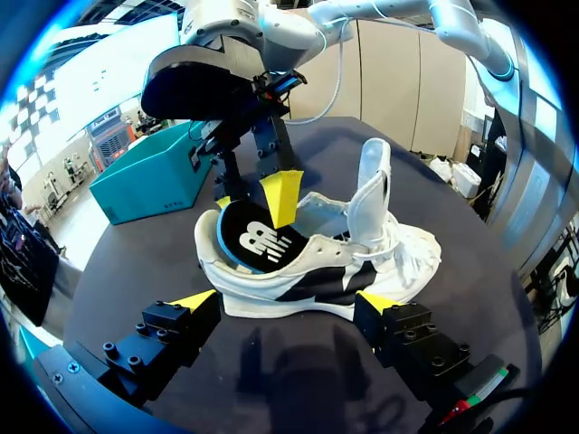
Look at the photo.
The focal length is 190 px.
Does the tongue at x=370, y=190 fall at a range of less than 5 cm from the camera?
no
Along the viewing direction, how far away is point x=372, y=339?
I'd estimate 7.4 cm.
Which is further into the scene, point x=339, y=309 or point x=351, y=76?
Point x=351, y=76 sits farther back.
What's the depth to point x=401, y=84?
Point x=401, y=84 sits about 149.0 cm away.
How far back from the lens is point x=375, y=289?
That's 16.5 cm.
